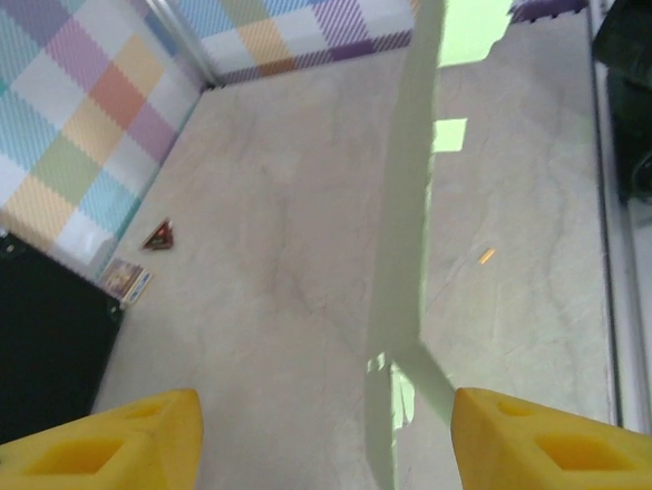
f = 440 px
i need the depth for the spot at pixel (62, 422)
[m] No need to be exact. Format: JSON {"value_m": 0.51}
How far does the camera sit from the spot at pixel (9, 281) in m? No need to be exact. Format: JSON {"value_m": 0.48}
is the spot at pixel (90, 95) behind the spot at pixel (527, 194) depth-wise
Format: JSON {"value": true}
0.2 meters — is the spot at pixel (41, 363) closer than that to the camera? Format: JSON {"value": false}
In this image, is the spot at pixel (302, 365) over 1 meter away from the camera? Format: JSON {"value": false}
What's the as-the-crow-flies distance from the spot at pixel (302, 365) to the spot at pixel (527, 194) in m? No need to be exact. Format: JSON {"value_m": 0.31}
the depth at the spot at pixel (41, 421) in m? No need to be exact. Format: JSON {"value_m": 0.49}
